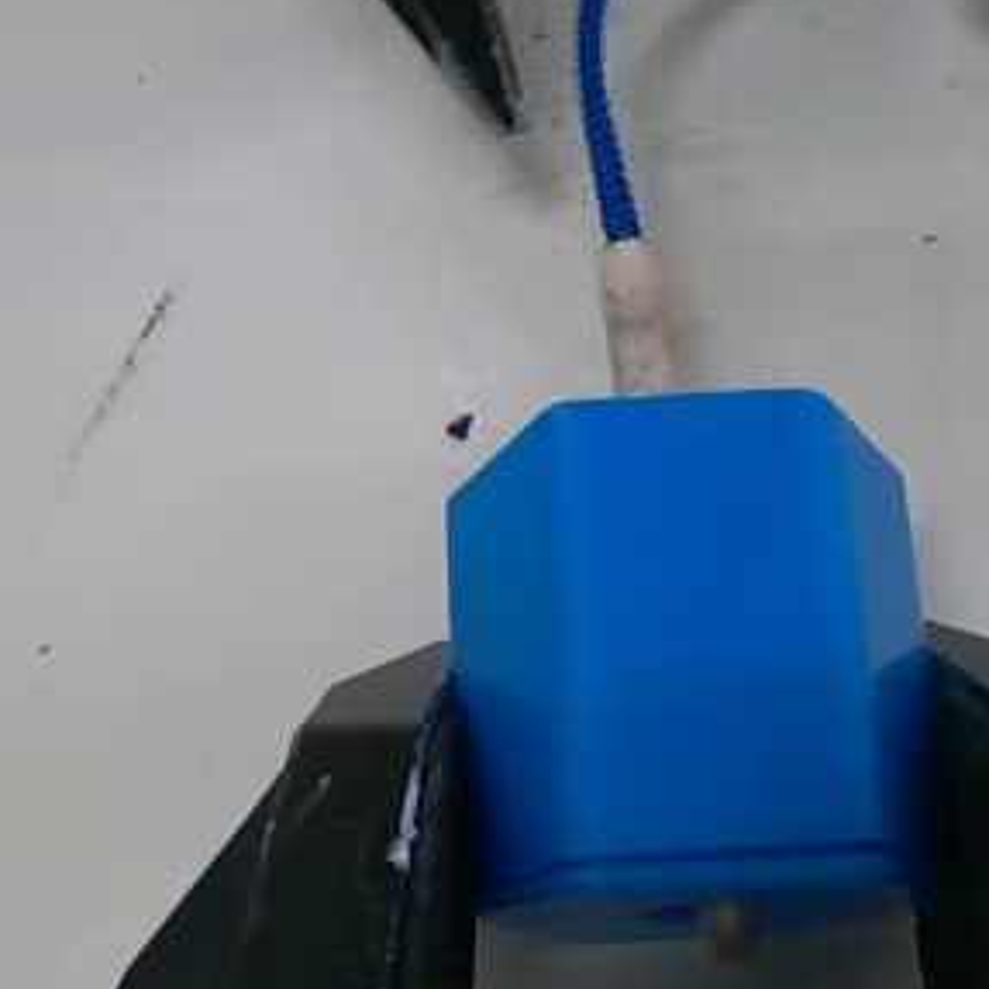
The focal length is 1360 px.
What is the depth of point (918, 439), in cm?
11.1
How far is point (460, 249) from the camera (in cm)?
12.0
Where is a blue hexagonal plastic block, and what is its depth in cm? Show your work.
Pixel: (684, 577)
Edge pixels: (675, 398), (700, 908)
Size in the image = √((700 − 675)² + (908 − 398)²) = 511 px
Physical size ≈ 3.1 cm
Depth = focal length × physical size / size in the image = 1360 × 3.1 / 511 = 8.3 cm
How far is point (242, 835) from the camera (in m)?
0.073
